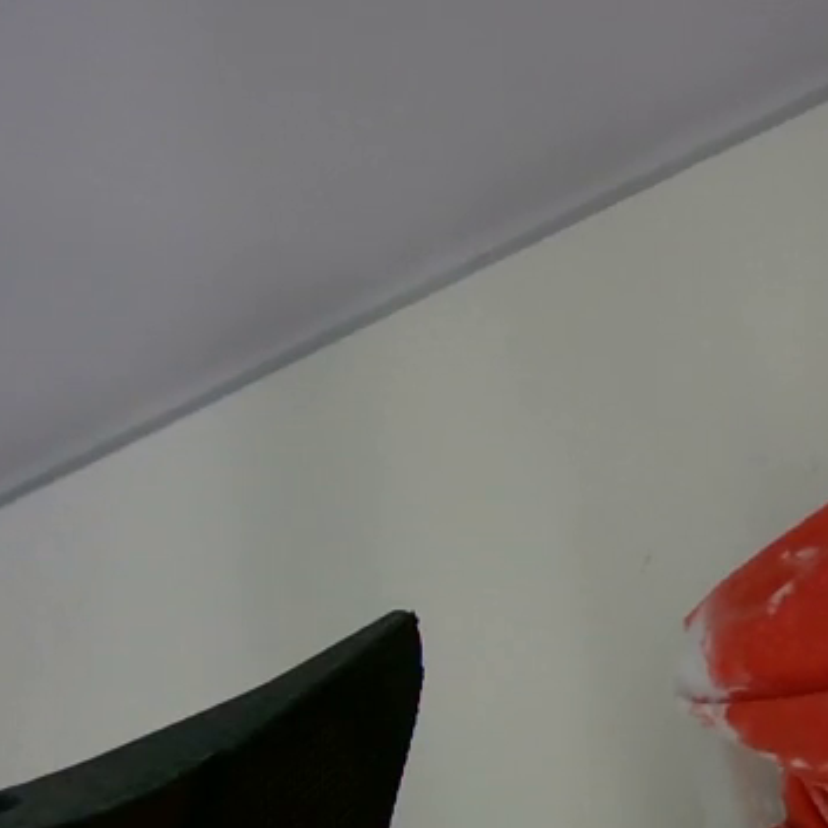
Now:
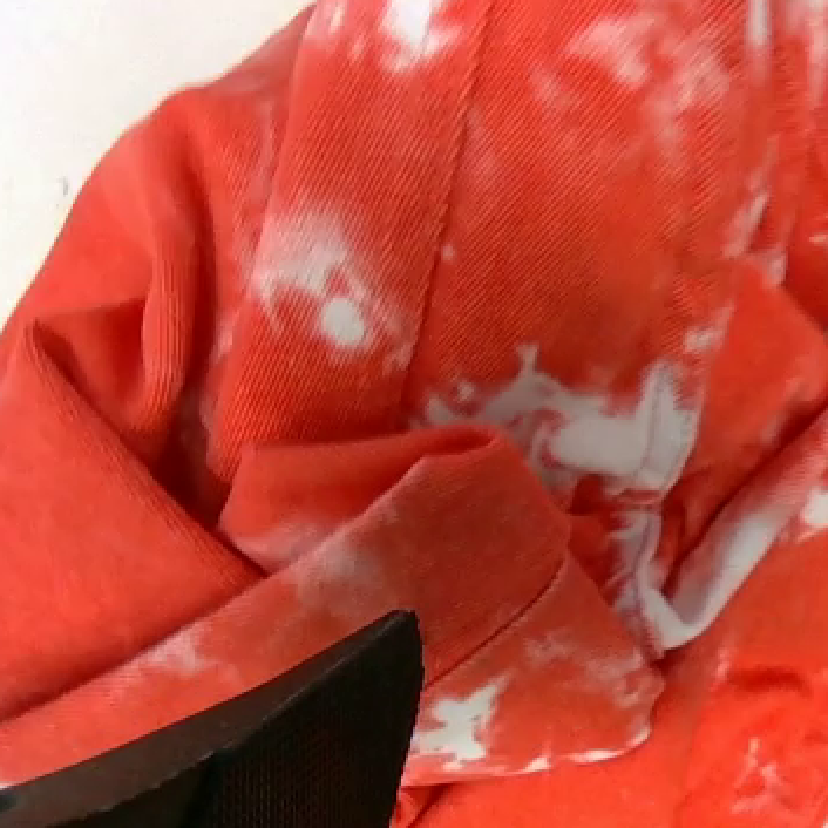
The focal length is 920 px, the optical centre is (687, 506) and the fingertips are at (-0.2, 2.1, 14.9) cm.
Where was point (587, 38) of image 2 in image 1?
out of view
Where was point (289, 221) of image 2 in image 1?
out of view
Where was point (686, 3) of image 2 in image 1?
out of view
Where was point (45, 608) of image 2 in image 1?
[815, 650]
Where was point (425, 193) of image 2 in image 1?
out of view
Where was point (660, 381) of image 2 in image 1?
out of view
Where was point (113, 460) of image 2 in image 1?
out of view
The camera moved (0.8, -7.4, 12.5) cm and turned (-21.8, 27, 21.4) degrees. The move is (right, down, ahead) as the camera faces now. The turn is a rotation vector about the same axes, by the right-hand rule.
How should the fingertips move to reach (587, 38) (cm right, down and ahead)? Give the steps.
Same point in image 1: out of view, so can't triangulate
Depth ≈ 14.0 cm
Right of the camera = (x − centre x) × depth ÷ focal length = (587 − 687) × 14.0 ÷ 920 = -1.5 cm
Down from the camera = (y − centre y) × depth ÷ focal length = (38 − 506) × 14.0 ÷ 920 = -7.1 cm
From the fingertips = (right, down, depth) − fingertips = (-1.5, -7.1, 14.0) − (-0.2, 2.1, 14.9) = (-1.3, -9.2, -0.9) cm
Between the fingers? no
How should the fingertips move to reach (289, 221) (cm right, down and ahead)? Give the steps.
Same point in image 1: out of view, so can't triangulate
Depth ≈ 14.6 cm
Right of the camera = (x − centre x) × depth ÷ focal length = (289 − 687) × 14.6 ÷ 920 = -6.3 cm
Down from the camera = (y − centre y) × depth ÷ focal length = (221 − 506) × 14.6 ÷ 920 = -4.5 cm
From the fingertips = (right, down, depth) − fingertips = (-6.3, -4.5, 14.6) − (-0.2, 2.1, 14.9) = (-6.1, -6.6, -0.3) cm
Between the fingers? no
